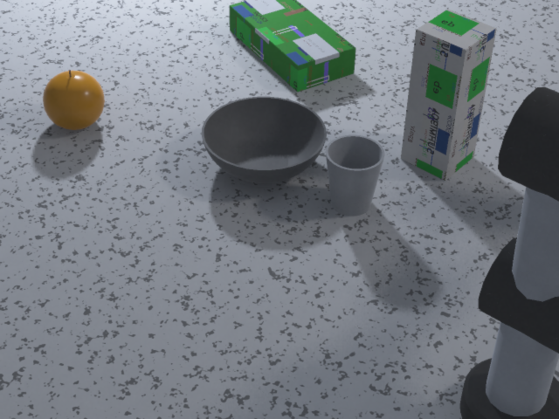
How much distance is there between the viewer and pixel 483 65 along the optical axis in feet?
4.03

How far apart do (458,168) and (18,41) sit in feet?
2.34

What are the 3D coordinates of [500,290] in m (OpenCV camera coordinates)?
(0.195, 0.071, 0.880)

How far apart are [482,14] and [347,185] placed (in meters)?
0.58

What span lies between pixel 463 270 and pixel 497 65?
0.47 meters

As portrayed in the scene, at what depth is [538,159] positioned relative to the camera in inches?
29.76

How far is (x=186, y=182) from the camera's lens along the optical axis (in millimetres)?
1289

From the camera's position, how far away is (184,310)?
111.6 centimetres

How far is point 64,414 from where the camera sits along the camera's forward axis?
1004 millimetres

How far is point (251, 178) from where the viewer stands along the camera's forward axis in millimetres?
1246

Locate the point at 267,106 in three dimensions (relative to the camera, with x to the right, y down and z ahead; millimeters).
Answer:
(-16, -139, 1352)

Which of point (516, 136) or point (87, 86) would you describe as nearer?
point (516, 136)

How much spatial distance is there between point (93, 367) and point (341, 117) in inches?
21.36

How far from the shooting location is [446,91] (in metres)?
1.22

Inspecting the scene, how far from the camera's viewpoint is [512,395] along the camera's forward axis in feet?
3.12

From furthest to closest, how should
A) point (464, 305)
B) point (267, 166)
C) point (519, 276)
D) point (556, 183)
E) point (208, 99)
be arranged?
point (208, 99), point (267, 166), point (464, 305), point (519, 276), point (556, 183)

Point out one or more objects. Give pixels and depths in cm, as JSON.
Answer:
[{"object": "bowl", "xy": [264, 138], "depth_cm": 135.2}, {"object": "box", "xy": [446, 92], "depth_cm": 122.3}]
